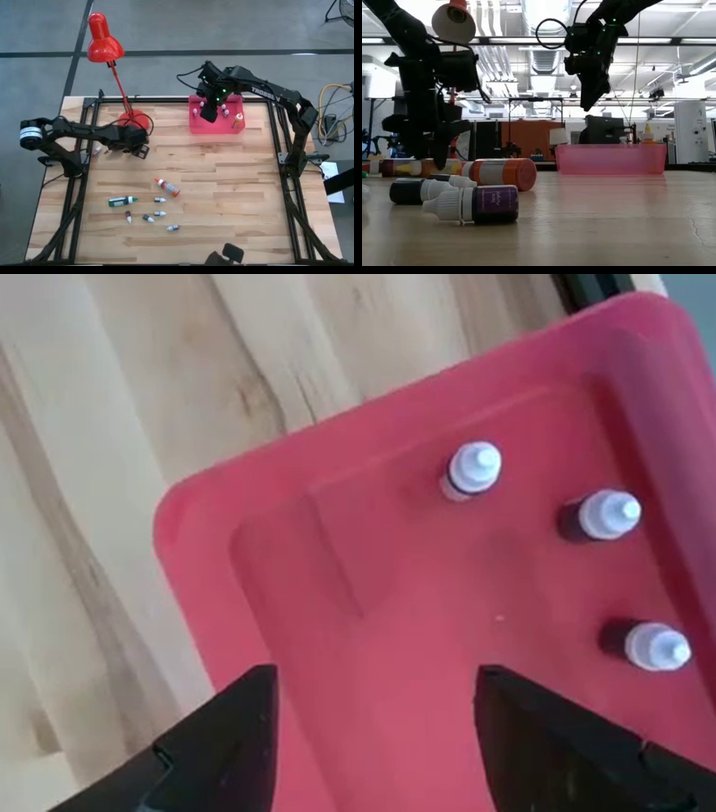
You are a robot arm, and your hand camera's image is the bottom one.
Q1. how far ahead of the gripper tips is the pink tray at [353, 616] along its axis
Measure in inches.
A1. 6 in along the approach axis.

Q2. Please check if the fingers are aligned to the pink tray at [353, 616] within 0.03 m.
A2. no

